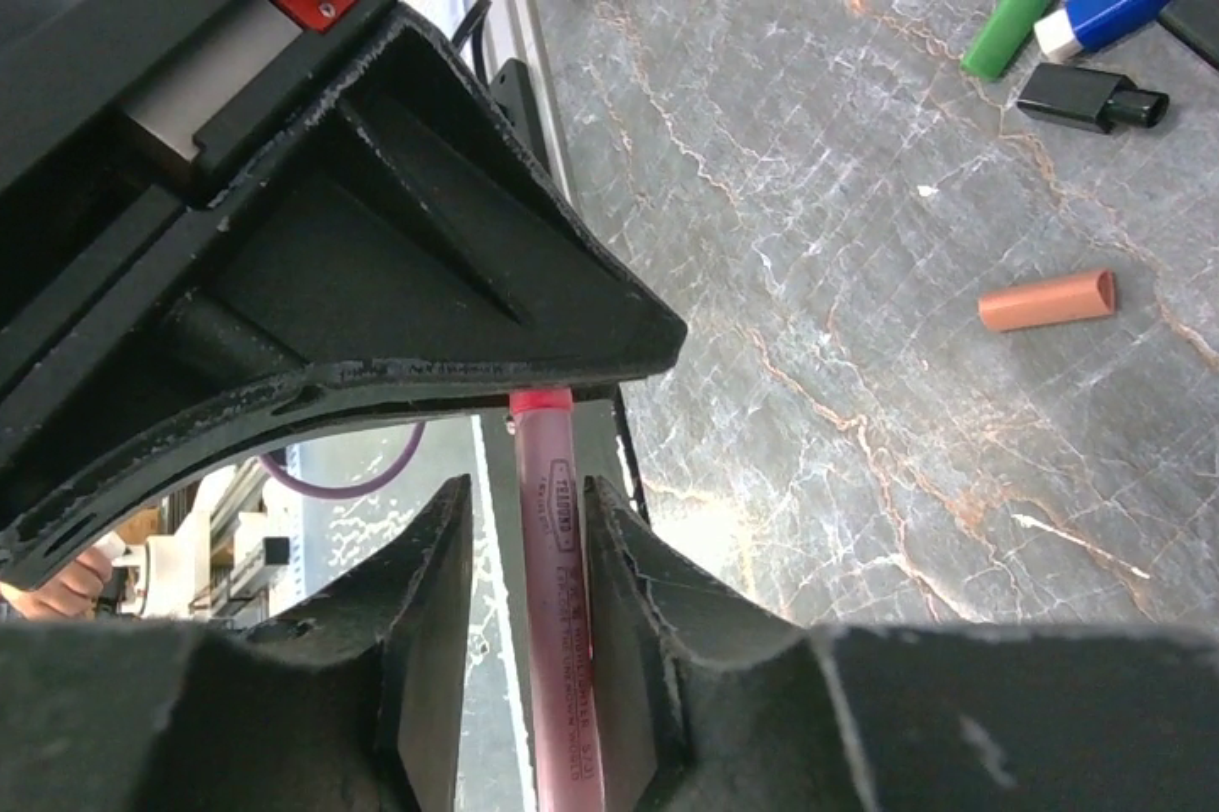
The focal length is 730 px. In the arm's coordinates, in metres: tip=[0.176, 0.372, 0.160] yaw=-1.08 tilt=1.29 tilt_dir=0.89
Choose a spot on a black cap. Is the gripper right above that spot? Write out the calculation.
Black cap: at (1075, 97)
Where the gripper would land: (904, 512)
Error right in the picture ~ 0.067 m
Error up in the picture ~ 0.110 m
Picture right, in the arm's axes = (cos(yaw), sin(yaw)) = (cos(-1.08), sin(-1.08)) = (0.471, -0.882)
Picture up, in the arm's axes = (-sin(yaw), cos(yaw)) = (0.882, 0.471)
Move = error right * picture right + error up * picture up = 0.067 * (0.471, -0.882) + 0.110 * (0.882, 0.471) = (0.129, -0.007) m
New position = tip + move = (0.176, 0.372) + (0.129, -0.007) = (0.305, 0.365) m
Length of the move = sqrt(0.129**2 + (-0.007)**2) = 0.129 m
Lined up (within 0.02 m)? 0.129 >= 0.02, so no
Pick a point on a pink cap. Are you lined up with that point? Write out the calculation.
Pink cap: at (552, 398)
Where the gripper would land: (904, 512)
Error right in the picture ~ 0.021 m, after correcting for the viewing angle (in raw pixels, the point is left of the landing spot)
Error up in the picture ~ 0.014 m
Picture right, in the arm's axes = (cos(yaw), sin(yaw)) = (cos(-1.08), sin(-1.08)) = (0.471, -0.882)
Picture up, in the arm's axes = (-sin(yaw), cos(yaw)) = (0.882, 0.471)
Move = error right * picture right + error up * picture up = 0.021 * (0.471, -0.882) + 0.014 * (0.882, 0.471) = (0.022, -0.012) m
New position = tip + move = (0.176, 0.372) + (0.022, -0.012) = (0.198, 0.360) m
Length of the move = sqrt(0.022**2 + (-0.012)**2) = 0.025 m
Lined up (within 0.02 m)? 0.025 >= 0.02, so no
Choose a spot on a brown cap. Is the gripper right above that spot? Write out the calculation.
Brown cap: at (1060, 300)
Where the gripper would land: (904, 512)
Error right in the picture ~ 0.055 m
Error up in the picture ~ 0.054 m
Picture right, in the arm's axes = (cos(yaw), sin(yaw)) = (cos(-1.08), sin(-1.08)) = (0.471, -0.882)
Picture up, in the arm's axes = (-sin(yaw), cos(yaw)) = (0.882, 0.471)
Move = error right * picture right + error up * picture up = 0.055 * (0.471, -0.882) + 0.054 * (0.882, 0.471) = (0.074, -0.023) m
New position = tip + move = (0.176, 0.372) + (0.074, -0.023) = (0.250, 0.349) m
Length of the move = sqrt(0.074**2 + (-0.023)**2) = 0.077 m
Lined up (within 0.02 m)? 0.077 >= 0.02, so no
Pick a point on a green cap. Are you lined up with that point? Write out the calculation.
Green cap: at (1006, 32)
Where the gripper would land: (904, 512)
Error right in the picture ~ 0.051 m
Error up in the picture ~ 0.140 m
Picture right, in the arm's axes = (cos(yaw), sin(yaw)) = (cos(-1.08), sin(-1.08)) = (0.471, -0.882)
Picture up, in the arm's axes = (-sin(yaw), cos(yaw)) = (0.882, 0.471)
Move = error right * picture right + error up * picture up = 0.051 * (0.471, -0.882) + 0.140 * (0.882, 0.471) = (0.148, 0.021) m
New position = tip + move = (0.176, 0.372) + (0.148, 0.021) = (0.324, 0.393) m
Length of the move = sqrt(0.148**2 + 0.021**2) = 0.149 m
Lined up (within 0.02 m)? 0.149 >= 0.02, so no
